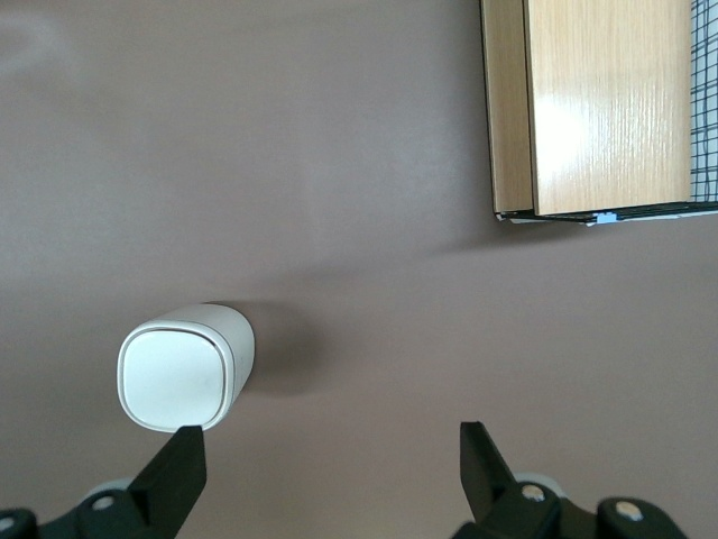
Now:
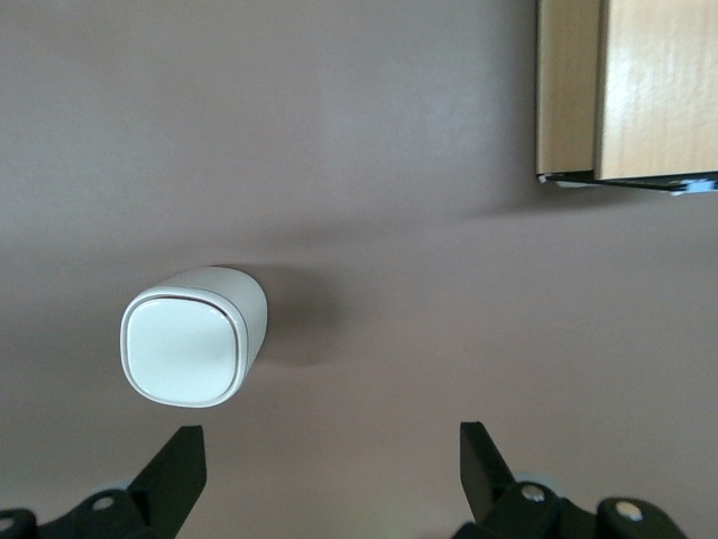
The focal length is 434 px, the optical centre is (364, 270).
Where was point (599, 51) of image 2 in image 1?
[529, 109]
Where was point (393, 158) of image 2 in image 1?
[366, 202]
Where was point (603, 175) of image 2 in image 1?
[540, 212]
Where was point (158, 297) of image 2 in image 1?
[153, 329]
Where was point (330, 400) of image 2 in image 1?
[315, 428]
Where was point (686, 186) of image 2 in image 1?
[596, 218]
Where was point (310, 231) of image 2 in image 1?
[293, 269]
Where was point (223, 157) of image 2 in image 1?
[214, 205]
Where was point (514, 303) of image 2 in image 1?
[483, 331]
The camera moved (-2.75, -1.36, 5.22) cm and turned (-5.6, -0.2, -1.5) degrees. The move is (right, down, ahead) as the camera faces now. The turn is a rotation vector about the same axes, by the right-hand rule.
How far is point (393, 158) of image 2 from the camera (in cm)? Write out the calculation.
In image 1: (366, 202)
Lens distortion: small
With the camera's turn undone = (366, 202) rotated by (5.6, 0.2, 1.5) degrees = (370, 158)
Parallax in x = 370 - 393 = -23 px
Pixels from centre = 370 - 364 = 6 px
Depth = (focal length * move right - pixels from centre * move ahead) / parallax = (434 * (-2.75) - 6 * 5.22) / (-23) = (-1193.5 - 31.32) / (-23) = -1224.82 / (-23) = 53.3 cm
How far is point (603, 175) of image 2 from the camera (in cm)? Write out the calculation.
In image 1: (540, 212)
Lens distortion: small
With the camera's turn undone = (540, 212) rotated by (5.6, 0.2, 1.5) degrees = (547, 173)
Parallax in x = 547 - 603 = -56 px
Pixels from centre = 547 - 364 = 183 px
Depth = (focal length * move right - pixels from centre * move ahead) / parallax = (434 * (-2.75) - 183 * 5.22) / (-56) = (-1193.5 - 955.26) / (-56) = -2148.76 / (-56) = 38.4 cm
